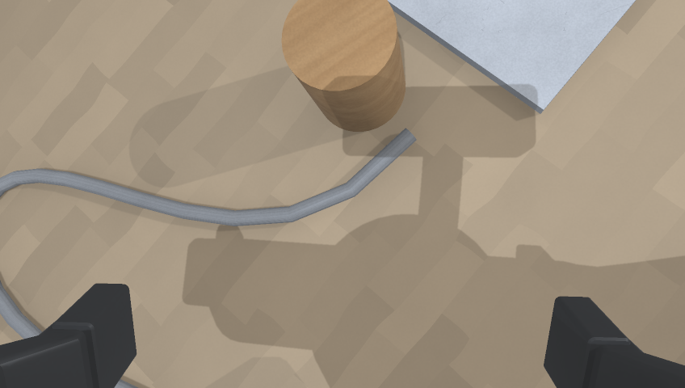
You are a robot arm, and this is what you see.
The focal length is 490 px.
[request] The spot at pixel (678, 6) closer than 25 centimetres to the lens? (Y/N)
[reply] Y
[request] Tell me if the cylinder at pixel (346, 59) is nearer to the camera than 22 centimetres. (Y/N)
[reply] Y
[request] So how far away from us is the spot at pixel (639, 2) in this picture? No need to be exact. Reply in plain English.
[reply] The z-distance from the camera to the spot at pixel (639, 2) is 19 centimetres.
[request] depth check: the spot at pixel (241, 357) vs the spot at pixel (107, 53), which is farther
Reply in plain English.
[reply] Between the spot at pixel (241, 357) and the spot at pixel (107, 53), the one lying at greater depth is the spot at pixel (107, 53).
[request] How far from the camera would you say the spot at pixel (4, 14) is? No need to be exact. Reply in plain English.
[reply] As far as I can tell, the spot at pixel (4, 14) is 25 centimetres from the camera.
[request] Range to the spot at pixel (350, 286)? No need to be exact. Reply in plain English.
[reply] The spot at pixel (350, 286) appears at a camera distance of 19 centimetres.
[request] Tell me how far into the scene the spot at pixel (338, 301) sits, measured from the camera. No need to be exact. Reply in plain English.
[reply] The camera's distance to the spot at pixel (338, 301) comes out to 19 centimetres.
